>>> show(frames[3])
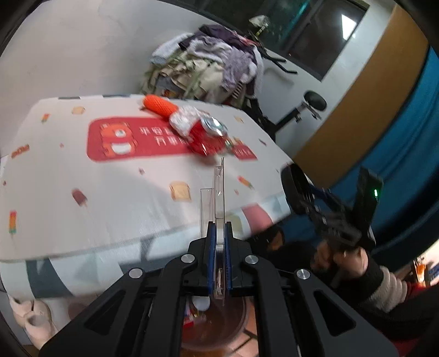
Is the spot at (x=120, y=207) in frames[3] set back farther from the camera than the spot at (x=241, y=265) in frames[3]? yes
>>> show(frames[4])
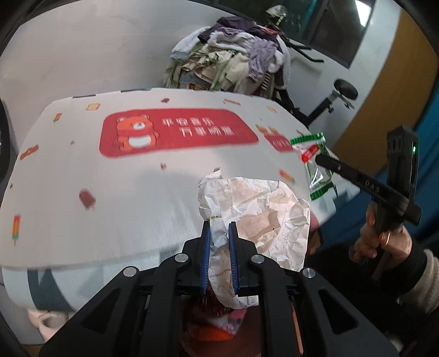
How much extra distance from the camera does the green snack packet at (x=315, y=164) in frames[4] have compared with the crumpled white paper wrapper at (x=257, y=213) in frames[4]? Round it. 6 cm
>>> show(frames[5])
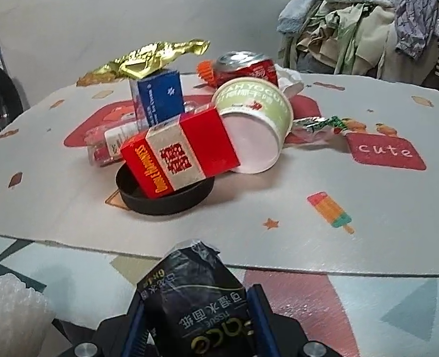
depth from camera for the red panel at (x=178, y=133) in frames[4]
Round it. 35 cm
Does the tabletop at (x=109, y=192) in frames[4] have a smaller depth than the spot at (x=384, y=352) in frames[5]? no
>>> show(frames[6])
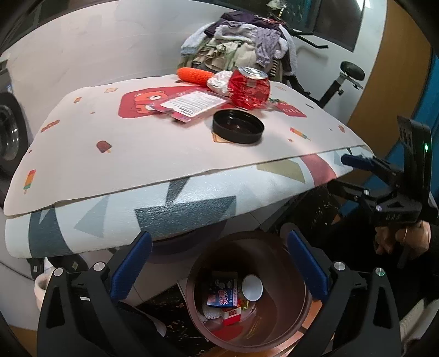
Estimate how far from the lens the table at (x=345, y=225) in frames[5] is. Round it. 22 cm
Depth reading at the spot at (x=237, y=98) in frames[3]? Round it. 102 cm
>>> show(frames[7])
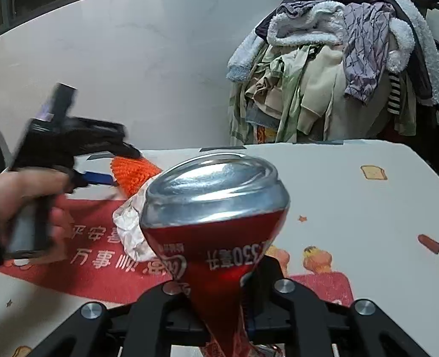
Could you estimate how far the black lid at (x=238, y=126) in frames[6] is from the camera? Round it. 30 cm
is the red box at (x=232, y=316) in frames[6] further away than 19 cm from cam yes
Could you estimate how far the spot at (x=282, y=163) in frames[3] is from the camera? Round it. 63 cm
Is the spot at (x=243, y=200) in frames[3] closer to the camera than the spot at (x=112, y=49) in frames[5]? yes
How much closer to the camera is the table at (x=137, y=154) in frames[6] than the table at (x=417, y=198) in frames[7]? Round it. 8 cm
